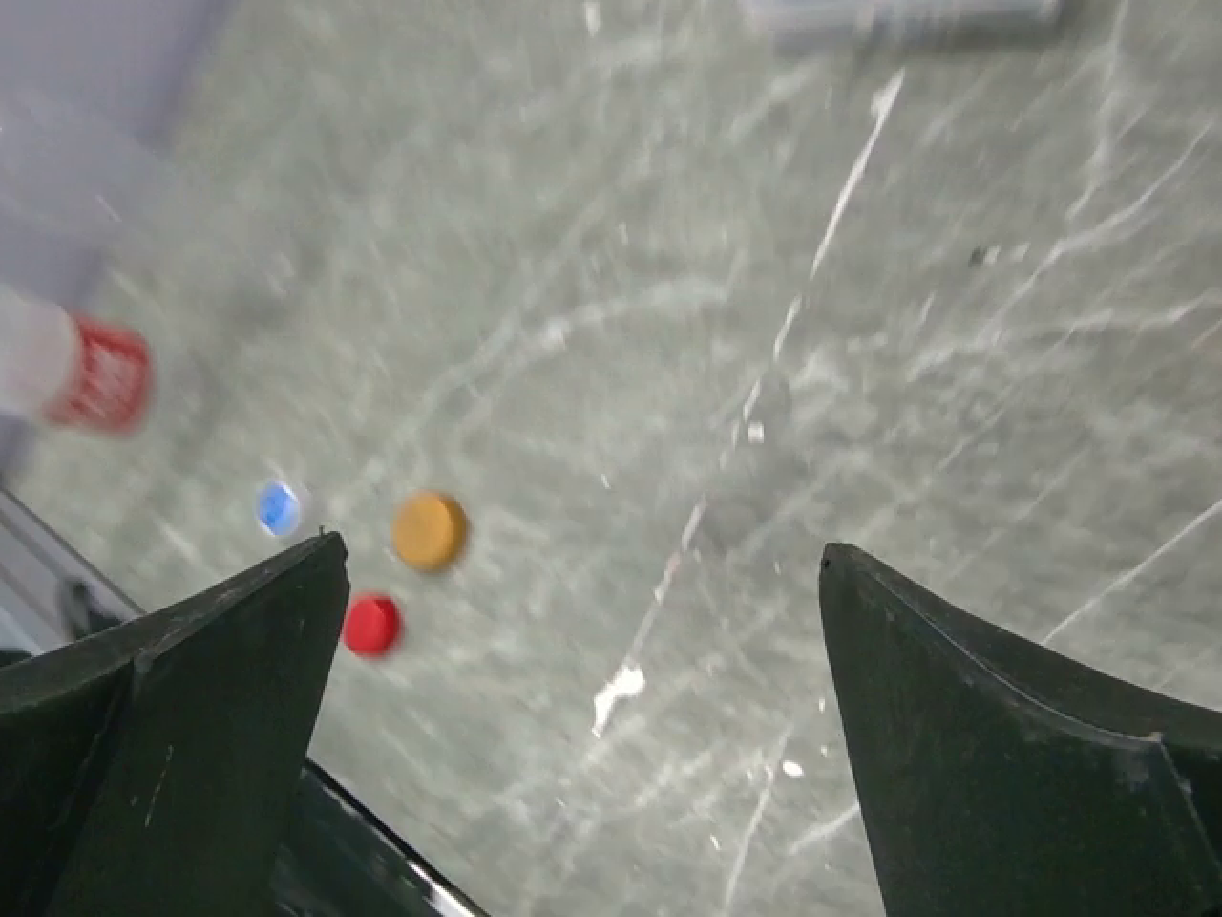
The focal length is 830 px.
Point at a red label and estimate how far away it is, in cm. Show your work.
Location: (104, 400)
Opposite edges: (91, 428), (121, 328)
Size in pixels = sqrt((121 - 91)^2 + (428 - 328)^2) = 104 px
Real size ≈ 6.1 cm
Depth = focal length * real size / size in pixels = 830 * 6.1 / 104 = 48.7 cm
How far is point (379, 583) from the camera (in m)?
0.45
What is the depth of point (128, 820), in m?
0.08
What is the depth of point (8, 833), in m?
0.07
